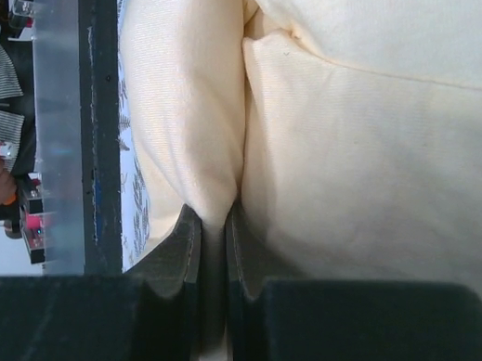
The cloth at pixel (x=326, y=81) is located 72 millimeters from the end effector's fingertips.
